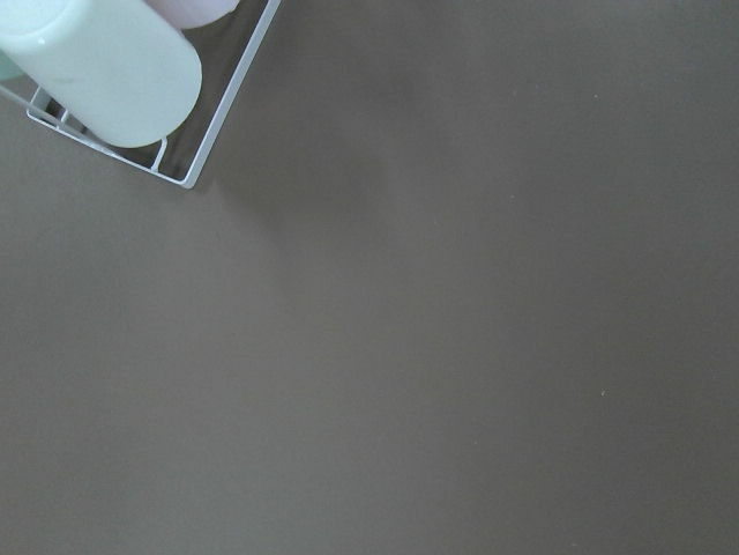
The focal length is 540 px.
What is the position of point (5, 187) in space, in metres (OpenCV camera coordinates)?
(-0.271, -0.069, 0.397)

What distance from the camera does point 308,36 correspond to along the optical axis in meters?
0.39

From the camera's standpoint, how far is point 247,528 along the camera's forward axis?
365 millimetres

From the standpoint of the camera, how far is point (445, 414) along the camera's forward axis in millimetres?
362

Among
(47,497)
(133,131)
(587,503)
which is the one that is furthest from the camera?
(47,497)

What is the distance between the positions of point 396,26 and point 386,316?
0.684 feet

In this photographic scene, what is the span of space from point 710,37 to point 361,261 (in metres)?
0.29

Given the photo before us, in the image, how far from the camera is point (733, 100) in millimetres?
366

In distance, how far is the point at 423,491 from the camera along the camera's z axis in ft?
1.18

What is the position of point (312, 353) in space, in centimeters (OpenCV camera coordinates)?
(-4.0, 5.0, 37.2)

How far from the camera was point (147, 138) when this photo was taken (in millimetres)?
301

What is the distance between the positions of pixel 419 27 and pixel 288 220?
0.17 m

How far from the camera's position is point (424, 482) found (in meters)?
0.36

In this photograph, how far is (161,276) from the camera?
383mm

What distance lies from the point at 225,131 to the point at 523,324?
9.88 inches

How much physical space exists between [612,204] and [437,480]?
8.72 inches

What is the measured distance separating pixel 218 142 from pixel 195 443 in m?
0.21

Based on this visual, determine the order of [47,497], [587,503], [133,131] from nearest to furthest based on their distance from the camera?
[133,131]
[587,503]
[47,497]

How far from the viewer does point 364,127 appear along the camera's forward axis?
15.04 inches

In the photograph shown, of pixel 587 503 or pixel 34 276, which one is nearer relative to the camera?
pixel 587 503

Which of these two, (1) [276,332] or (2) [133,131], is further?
(1) [276,332]

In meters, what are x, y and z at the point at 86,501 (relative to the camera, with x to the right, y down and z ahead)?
(-0.198, 0.154, 0.374)
